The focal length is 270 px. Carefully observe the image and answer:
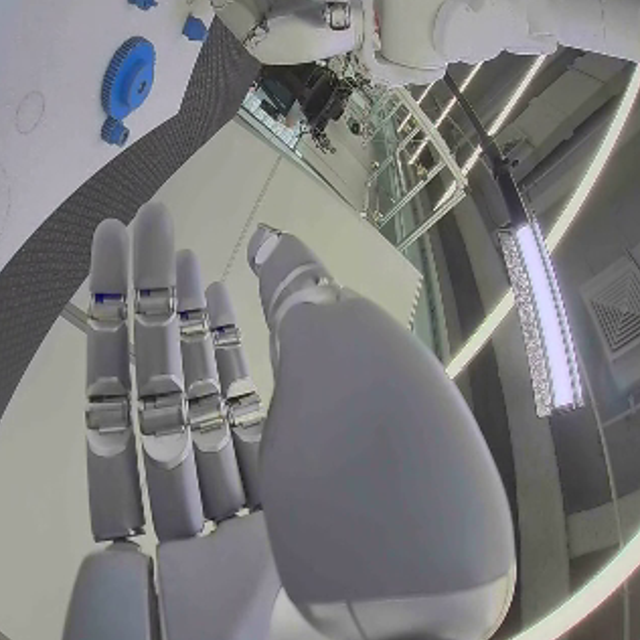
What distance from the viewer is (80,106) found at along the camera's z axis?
136mm

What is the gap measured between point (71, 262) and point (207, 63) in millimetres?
289

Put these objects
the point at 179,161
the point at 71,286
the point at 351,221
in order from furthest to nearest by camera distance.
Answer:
1. the point at 351,221
2. the point at 179,161
3. the point at 71,286

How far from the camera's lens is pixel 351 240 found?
140.3 centimetres

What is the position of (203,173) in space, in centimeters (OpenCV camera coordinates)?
(-51.0, -53.7, 110.8)

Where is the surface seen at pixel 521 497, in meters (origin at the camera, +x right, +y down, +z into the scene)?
(1.642, 1.088, 1.697)

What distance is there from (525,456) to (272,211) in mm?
2331

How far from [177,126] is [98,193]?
0.176 metres

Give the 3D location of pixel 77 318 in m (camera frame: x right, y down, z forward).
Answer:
(-0.714, -0.016, 0.622)

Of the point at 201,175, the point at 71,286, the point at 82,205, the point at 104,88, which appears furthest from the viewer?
the point at 201,175

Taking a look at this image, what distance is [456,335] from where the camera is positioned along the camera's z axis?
2.676 meters

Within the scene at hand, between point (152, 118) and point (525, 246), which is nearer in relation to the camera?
point (152, 118)

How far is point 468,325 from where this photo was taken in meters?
2.589

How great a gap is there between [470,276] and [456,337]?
57.0 cm

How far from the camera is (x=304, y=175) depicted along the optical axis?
128.2 centimetres

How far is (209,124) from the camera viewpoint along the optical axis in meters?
0.521

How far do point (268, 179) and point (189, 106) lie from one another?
91.6cm

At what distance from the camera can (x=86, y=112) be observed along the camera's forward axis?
0.147m

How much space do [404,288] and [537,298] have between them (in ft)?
3.310

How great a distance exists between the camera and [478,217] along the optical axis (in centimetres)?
286.8

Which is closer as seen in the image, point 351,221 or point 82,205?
point 82,205

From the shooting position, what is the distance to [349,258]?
141.1cm

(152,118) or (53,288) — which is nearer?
(53,288)
